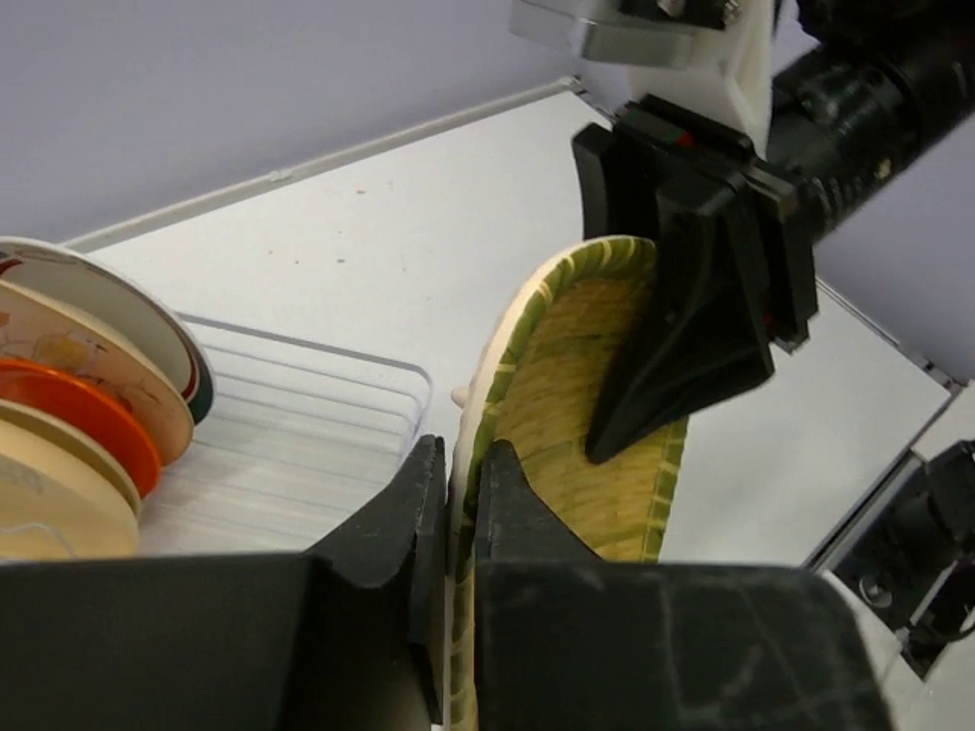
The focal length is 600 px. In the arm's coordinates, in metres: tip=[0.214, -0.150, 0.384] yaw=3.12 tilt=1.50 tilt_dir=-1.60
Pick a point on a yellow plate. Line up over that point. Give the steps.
Yellow plate: at (46, 331)
Going straight down, the gripper lands at: (468, 438)
Offset right in the image ≈ -0.268 m
Offset up in the image ≈ 0.183 m
Image right, in the arm's axes = (cos(yaw), sin(yaw)) = (cos(3.12), sin(3.12)) = (-1.000, 0.022)
Image up, in the arm's axes = (-sin(yaw), cos(yaw)) = (-0.022, -1.000)
Move = offset right × image right + offset up × image up = -0.268 × (-1.000, 0.022) + 0.183 × (-0.022, -1.000) = (0.264, -0.189) m
Goal = tip + move = (0.214, -0.150) + (0.264, -0.189) = (0.478, -0.339) m
Length of the move = √(0.264² + (-0.189)²) = 0.325 m
Lined up before moving (within 0.02 m)? 0.325 ≥ 0.02, so no
